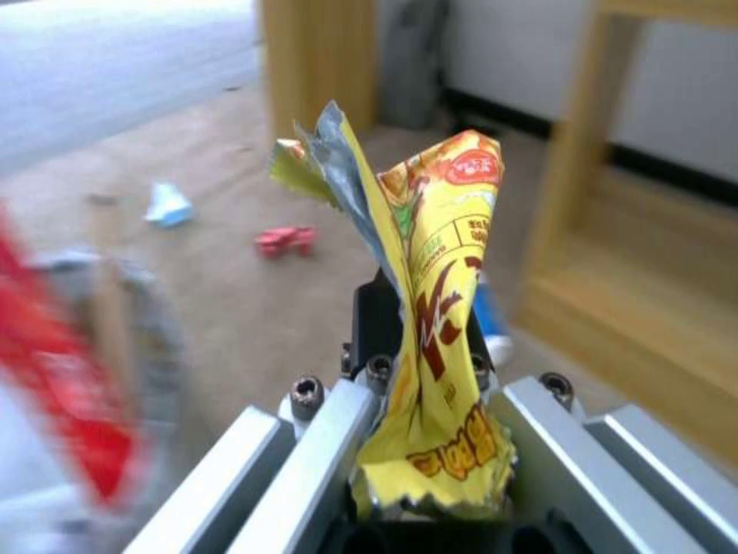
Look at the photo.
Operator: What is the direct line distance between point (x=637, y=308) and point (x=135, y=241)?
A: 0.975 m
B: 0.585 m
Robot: A
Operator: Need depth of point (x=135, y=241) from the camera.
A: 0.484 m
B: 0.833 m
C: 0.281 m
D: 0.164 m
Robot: B
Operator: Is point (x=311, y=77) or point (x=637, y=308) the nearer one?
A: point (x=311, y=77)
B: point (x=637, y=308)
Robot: B
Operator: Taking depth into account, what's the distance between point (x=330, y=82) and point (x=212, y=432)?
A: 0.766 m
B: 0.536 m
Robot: A
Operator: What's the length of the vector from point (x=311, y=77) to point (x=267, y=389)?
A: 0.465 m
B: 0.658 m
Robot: B
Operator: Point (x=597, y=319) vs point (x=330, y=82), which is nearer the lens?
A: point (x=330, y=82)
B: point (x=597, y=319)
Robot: B
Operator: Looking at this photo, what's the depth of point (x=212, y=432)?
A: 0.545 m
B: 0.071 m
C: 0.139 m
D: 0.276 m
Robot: A
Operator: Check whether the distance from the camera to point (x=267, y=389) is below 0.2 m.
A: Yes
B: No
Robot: B
